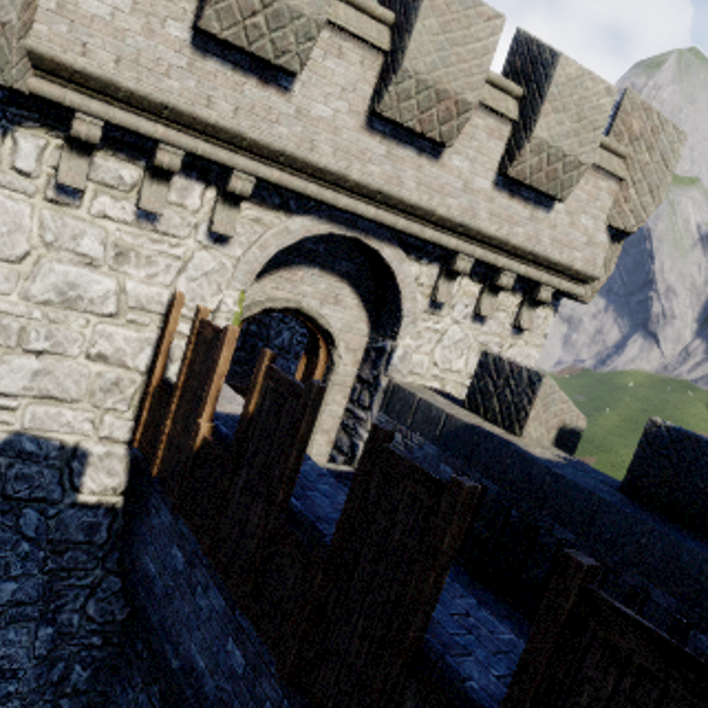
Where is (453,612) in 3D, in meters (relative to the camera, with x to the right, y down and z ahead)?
(0.75, 1.98, 5.36)

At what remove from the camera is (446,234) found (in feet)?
36.6

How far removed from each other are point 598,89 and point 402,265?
393 centimetres

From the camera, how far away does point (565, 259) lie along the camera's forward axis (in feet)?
40.5

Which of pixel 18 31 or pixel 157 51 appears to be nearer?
pixel 18 31

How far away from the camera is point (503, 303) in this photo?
12.6 m

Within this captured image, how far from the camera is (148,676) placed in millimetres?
9122

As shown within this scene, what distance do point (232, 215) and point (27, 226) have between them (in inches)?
101

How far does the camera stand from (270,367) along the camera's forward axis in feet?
22.2

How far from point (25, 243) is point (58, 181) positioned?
864 millimetres

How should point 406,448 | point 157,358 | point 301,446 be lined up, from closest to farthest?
1. point 301,446
2. point 157,358
3. point 406,448

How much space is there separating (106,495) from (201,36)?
6144 mm

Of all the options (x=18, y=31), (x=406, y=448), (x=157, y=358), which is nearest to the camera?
(x=18, y=31)

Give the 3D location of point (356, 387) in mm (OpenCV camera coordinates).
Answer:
(20, 590, 12250)

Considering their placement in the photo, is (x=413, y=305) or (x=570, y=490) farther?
(x=413, y=305)

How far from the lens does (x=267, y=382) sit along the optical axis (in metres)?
6.79

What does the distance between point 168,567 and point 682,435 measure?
6.21 metres

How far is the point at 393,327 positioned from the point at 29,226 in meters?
5.73

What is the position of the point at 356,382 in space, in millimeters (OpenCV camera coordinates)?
(20, 515, 12277)

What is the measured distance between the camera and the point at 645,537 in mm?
7532

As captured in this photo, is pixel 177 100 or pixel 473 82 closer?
pixel 177 100

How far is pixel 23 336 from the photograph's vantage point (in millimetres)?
8659

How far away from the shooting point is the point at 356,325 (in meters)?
12.0
